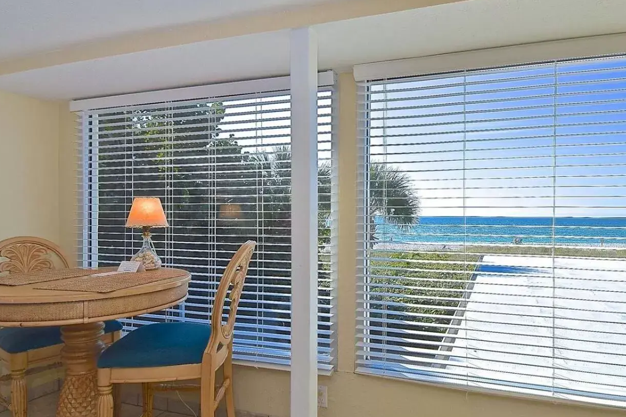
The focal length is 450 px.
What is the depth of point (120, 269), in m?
2.54
